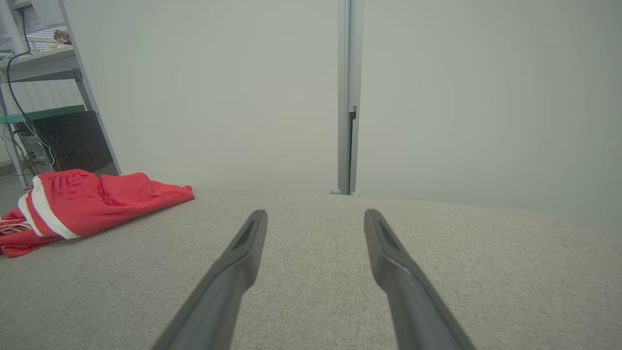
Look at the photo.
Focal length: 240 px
If you stretched a string from the garment located at (93, 201) straight to the point at (190, 149), how long would it be?
=> roughly 57.0 cm
Identify the one closer to the camera: the point at (60, 101) or the point at (385, 24).
=> the point at (385, 24)
Depth estimate for the garment located at (93, 201), please.
=> roughly 36.3 cm
depth from camera for the point at (415, 309)
=> roughly 6.3 cm
closer one? the point at (301, 106) / the point at (190, 149)
=> the point at (301, 106)
Can you estimate how far the point at (385, 24) is from the point at (415, 309)?
=> roughly 67.9 cm
Estimate the camera's range to the point at (273, 128).
=> roughly 76.7 cm
What's the range from the camera to the point at (324, 113)?
=> roughly 70.5 cm
